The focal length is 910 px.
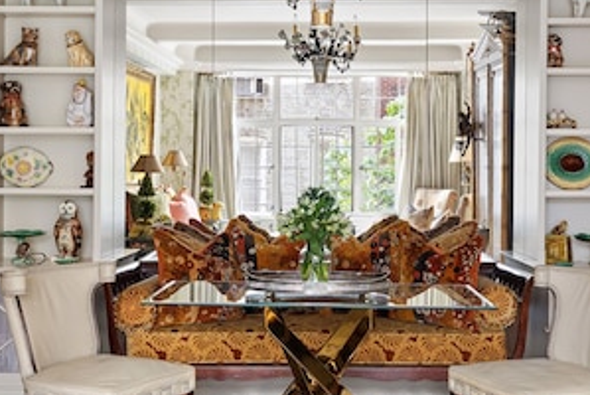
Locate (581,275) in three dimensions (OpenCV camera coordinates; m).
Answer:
(1.26, 0.34, 3.99)

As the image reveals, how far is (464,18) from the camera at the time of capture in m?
9.32

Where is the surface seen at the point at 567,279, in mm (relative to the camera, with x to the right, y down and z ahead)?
(1210, 363, 4034)

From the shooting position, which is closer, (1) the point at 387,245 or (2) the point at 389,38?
(1) the point at 387,245

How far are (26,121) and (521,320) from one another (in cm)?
298

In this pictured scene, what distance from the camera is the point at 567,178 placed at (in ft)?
16.8

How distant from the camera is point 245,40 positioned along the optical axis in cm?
1019

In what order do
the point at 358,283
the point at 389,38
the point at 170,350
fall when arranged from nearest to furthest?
the point at 358,283
the point at 170,350
the point at 389,38

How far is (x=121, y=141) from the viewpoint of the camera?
214 inches

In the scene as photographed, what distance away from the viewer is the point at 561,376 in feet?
11.9

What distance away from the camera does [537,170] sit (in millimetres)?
5084

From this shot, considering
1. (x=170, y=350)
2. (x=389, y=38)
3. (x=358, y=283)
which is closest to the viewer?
(x=358, y=283)

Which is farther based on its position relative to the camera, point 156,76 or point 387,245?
point 156,76

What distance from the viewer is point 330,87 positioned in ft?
37.5

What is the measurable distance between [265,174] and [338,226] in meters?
7.66

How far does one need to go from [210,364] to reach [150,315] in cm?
39

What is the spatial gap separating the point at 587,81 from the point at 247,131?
6.65 m

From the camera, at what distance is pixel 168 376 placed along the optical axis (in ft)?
12.1

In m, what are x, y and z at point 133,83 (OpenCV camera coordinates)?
(-1.68, -1.18, 9.52)

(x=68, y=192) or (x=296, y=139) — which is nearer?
(x=68, y=192)

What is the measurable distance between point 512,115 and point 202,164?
17.9ft

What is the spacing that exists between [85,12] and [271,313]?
7.90ft

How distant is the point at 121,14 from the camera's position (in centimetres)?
572
